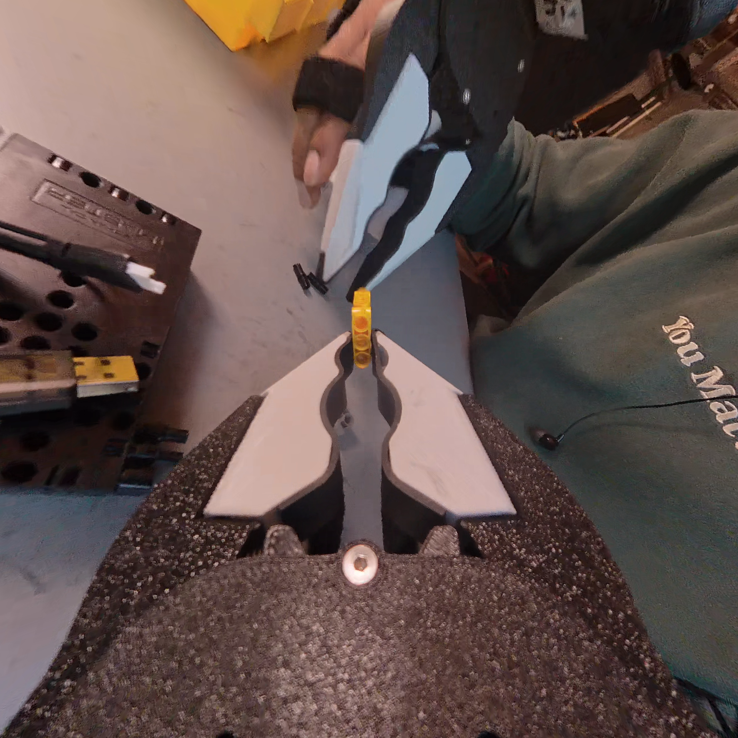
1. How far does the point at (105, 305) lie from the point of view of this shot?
About 10.0 centimeters.
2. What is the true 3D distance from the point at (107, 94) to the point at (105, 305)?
Just about 13.1 centimeters.
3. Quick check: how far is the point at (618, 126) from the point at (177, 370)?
Somewhere around 500.2 centimeters.
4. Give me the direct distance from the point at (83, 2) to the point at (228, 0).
The distance is about 8.8 centimeters.
